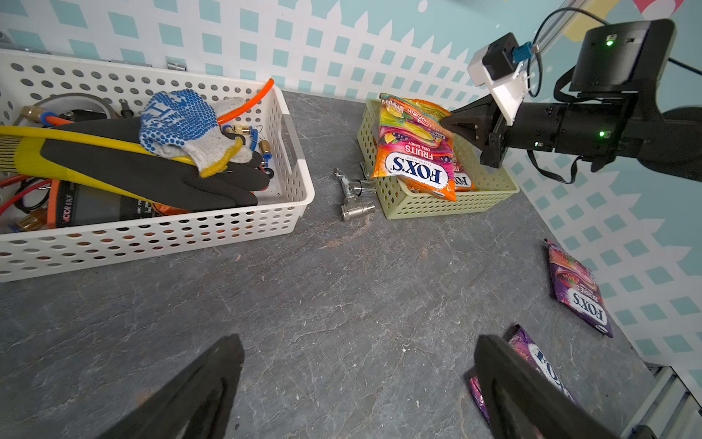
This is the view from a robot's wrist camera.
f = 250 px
[request] Approach-axis distance from fingertips to the basket at [67, 243], please.
(a) 109 millimetres (b) 38 millimetres (c) 64 millimetres
[reply] (a)
[request] Approach-axis distance from fingertips to the orange candy bag at [415, 143], please.
(a) 327 millimetres (b) 180 millimetres
[reply] (a)
[request] To grab the orange candy bag at [415, 143], do I steer left or right?
(a) right (b) left
[reply] (a)
[request] Sideways adjustment for the basket at [67, 243]?
(a) right by 239 millimetres (b) left by 239 millimetres
[reply] (b)
